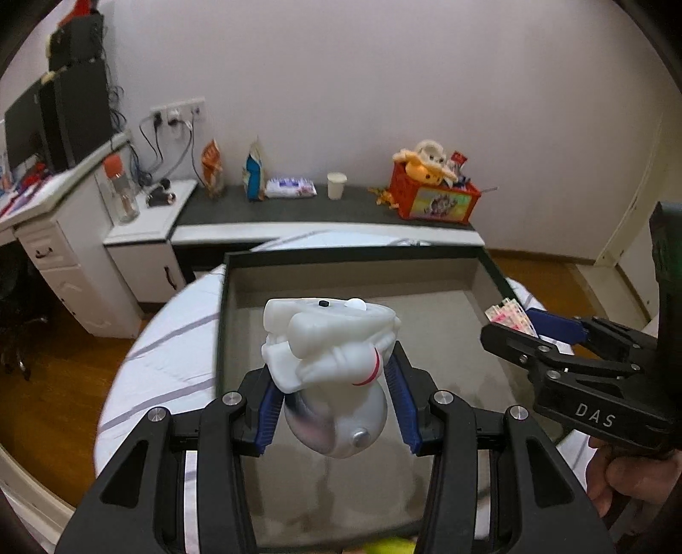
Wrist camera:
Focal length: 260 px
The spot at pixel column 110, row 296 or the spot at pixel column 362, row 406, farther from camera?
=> The spot at pixel column 110, row 296
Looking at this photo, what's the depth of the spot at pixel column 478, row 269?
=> Roughly 11.2 inches
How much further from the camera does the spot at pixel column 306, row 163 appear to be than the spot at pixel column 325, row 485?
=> Roughly 33.8 inches
